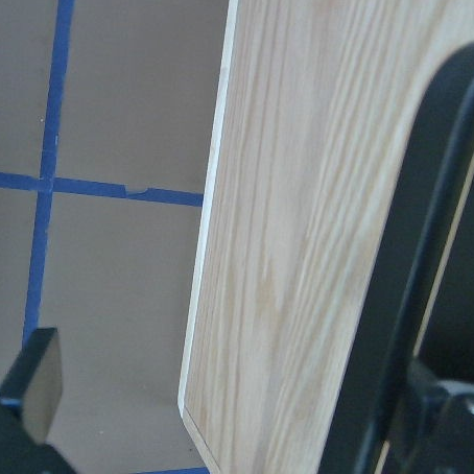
<question>In the photo, does the handle at (x=412, y=265) appear to the left of the hand?</question>
<answer>no</answer>
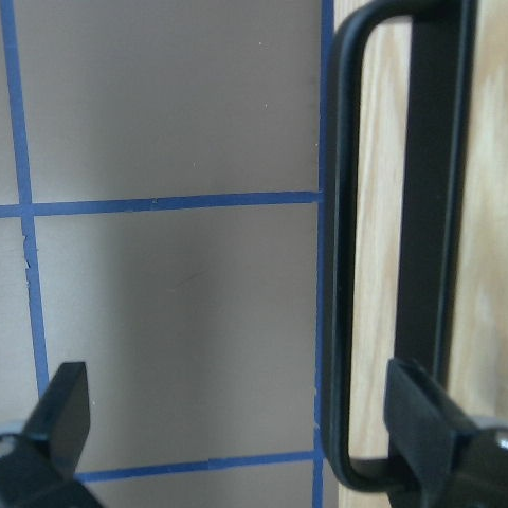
<question>In the photo, does the handle at (x=340, y=266) appear to the left of the hand?</question>
<answer>no</answer>
